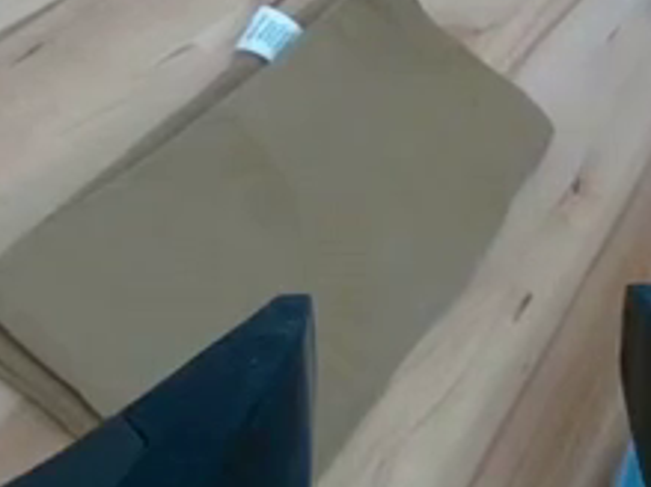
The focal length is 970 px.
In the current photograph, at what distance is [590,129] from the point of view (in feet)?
1.491

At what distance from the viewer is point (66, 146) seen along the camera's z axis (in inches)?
13.13

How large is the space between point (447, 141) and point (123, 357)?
16.7 cm

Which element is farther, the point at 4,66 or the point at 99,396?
the point at 4,66

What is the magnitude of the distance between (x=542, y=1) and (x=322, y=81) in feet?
0.574

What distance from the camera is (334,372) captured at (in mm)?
322

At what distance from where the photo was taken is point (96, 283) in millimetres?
296

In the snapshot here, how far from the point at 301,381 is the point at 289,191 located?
254 millimetres

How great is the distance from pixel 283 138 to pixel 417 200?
5.8 centimetres

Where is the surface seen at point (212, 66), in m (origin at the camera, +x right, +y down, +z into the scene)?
(-0.044, -0.070, 0.377)

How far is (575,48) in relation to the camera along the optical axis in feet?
1.579

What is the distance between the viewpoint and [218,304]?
12.27 inches

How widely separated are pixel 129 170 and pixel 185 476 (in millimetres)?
261

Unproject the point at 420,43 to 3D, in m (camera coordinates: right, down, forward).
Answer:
(0.041, -0.086, 0.407)

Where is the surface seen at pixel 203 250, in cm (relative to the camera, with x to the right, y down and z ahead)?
(-3.9, 0.2, 31.8)

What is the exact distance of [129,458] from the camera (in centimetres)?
6.9

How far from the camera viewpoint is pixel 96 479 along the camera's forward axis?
6.6 cm

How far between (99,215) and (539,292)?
179 millimetres

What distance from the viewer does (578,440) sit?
1.178ft
